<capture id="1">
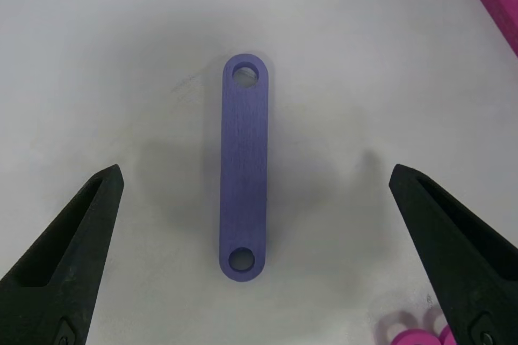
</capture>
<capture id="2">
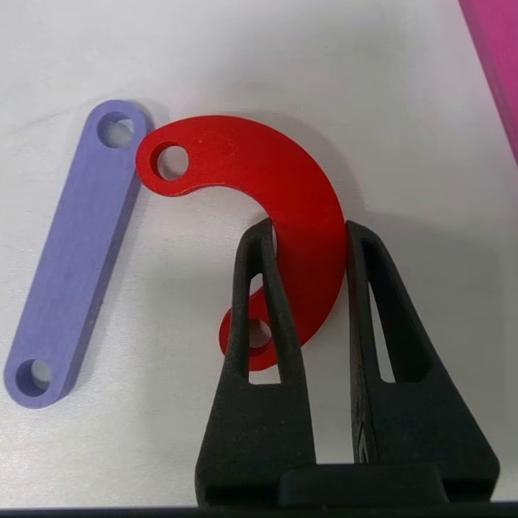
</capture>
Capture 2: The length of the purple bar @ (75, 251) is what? approximately 8.9cm
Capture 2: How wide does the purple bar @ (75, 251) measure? approximately 2.0cm
